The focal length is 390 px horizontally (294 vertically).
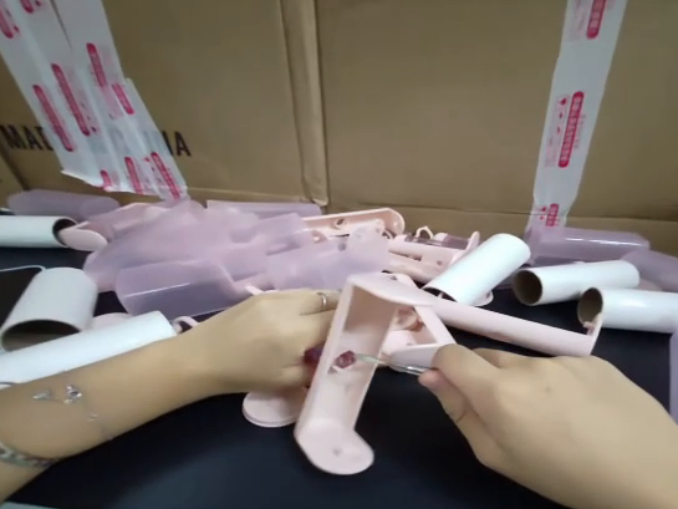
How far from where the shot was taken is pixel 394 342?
10.45 inches

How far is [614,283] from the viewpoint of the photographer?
1.011ft

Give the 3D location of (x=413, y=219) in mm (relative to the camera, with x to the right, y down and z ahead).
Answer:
(89, -53, 465)

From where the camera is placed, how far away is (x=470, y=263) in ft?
1.04

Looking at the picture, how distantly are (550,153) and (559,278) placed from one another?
0.18 meters

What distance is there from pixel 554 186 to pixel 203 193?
399 millimetres

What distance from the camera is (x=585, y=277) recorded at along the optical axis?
30.7 cm

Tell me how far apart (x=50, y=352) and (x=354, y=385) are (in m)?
0.17

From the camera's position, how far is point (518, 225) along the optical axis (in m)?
0.43

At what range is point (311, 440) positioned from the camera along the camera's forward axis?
0.19 meters

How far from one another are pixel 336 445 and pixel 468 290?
185 millimetres

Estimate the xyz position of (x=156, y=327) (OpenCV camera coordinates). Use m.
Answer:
(-0.113, 0.062, 0.257)

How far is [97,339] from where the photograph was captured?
248mm

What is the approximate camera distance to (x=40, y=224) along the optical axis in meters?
0.45

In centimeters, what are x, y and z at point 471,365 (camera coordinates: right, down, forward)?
(5.6, 6.1, 15.4)

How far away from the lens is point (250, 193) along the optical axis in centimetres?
49.5

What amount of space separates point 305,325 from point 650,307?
0.841ft
